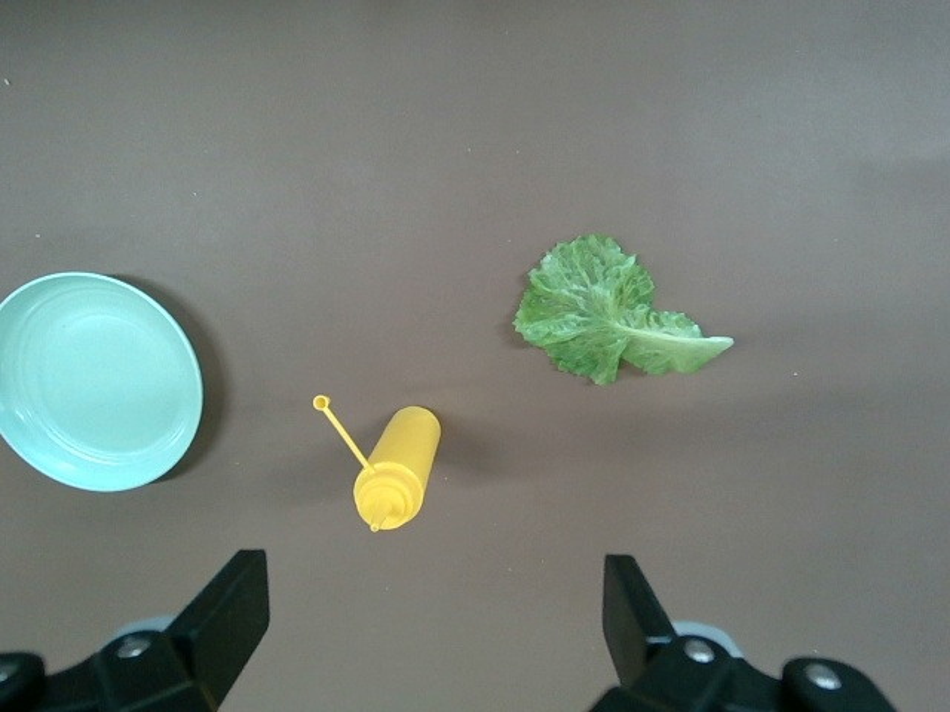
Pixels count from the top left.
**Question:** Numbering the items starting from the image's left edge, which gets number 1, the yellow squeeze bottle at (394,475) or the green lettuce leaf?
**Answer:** the yellow squeeze bottle

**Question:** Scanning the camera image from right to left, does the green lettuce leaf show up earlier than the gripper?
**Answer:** yes

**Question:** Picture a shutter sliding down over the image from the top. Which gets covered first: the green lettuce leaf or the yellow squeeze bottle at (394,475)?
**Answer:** the green lettuce leaf

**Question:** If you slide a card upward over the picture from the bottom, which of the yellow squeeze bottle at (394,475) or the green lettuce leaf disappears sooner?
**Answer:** the yellow squeeze bottle

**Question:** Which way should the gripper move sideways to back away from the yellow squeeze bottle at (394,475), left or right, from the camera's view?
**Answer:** right

